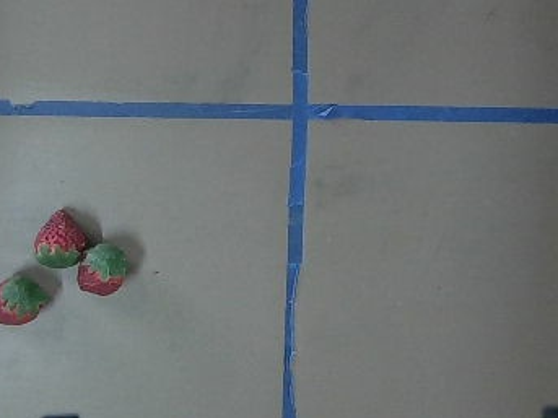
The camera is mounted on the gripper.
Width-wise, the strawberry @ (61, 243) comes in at 1.3 inches.
